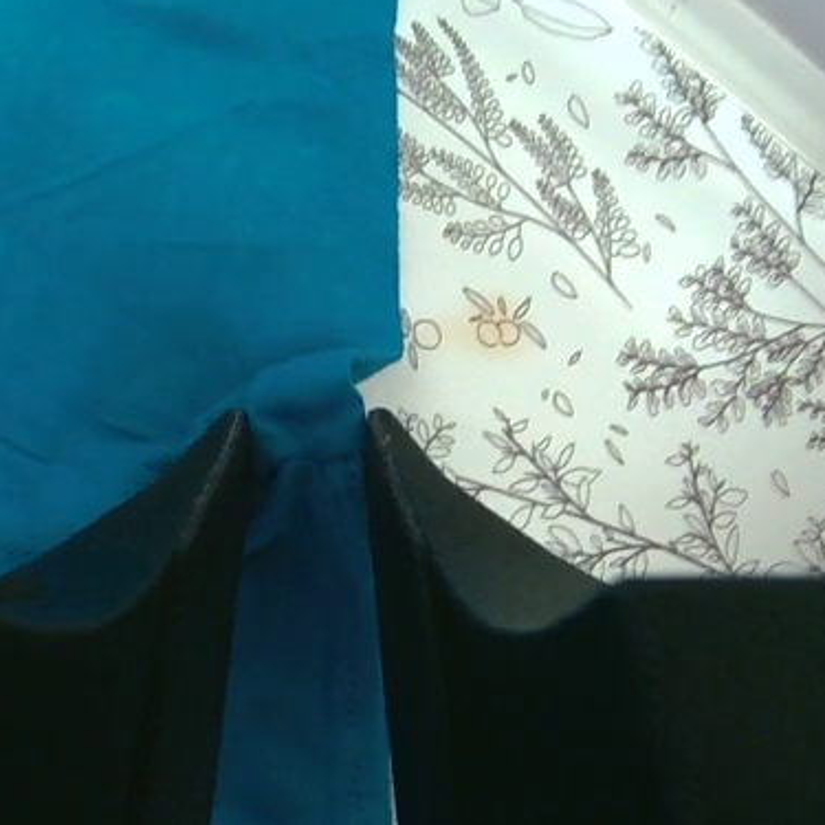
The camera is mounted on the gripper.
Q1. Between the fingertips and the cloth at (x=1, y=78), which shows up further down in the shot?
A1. the fingertips

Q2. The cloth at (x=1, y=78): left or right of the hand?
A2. left

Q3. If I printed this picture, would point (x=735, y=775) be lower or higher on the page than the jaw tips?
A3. lower

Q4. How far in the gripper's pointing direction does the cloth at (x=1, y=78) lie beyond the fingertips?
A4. 5.4 centimetres

